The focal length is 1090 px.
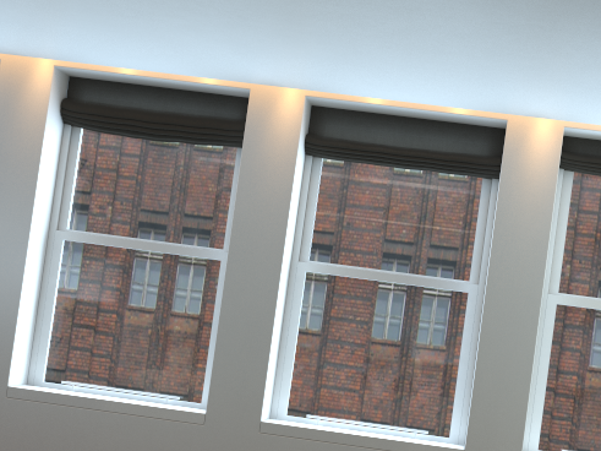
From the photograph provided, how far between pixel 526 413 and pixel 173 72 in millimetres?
3403

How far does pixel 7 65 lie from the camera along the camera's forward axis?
8.20 meters

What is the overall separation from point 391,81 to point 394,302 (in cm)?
174

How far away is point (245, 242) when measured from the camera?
778 centimetres

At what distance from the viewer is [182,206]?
8265 mm

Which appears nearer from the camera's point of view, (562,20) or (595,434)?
(562,20)

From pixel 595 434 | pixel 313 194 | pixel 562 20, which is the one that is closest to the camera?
pixel 562 20

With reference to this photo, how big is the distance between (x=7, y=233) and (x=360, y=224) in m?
2.53

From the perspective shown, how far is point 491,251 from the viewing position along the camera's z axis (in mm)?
7506

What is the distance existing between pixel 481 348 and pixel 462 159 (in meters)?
1.38

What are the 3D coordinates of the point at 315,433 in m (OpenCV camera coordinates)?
(0.10, 1.45, 7.55)

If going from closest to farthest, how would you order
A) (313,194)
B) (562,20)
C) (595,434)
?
(562,20) < (595,434) < (313,194)

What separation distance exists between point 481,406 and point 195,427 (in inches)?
79.7

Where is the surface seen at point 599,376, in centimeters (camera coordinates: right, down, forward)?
(215, 108, 761)

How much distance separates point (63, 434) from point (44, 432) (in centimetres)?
13

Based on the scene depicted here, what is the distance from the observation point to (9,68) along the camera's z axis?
26.9ft

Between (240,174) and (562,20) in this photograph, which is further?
(240,174)

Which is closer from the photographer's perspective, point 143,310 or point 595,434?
point 595,434

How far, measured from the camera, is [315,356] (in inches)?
313

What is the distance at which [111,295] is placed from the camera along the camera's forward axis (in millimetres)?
8233

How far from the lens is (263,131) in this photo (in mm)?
7851

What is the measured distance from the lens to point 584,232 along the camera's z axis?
778 centimetres

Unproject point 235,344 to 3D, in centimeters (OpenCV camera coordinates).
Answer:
(-46, 85, 771)
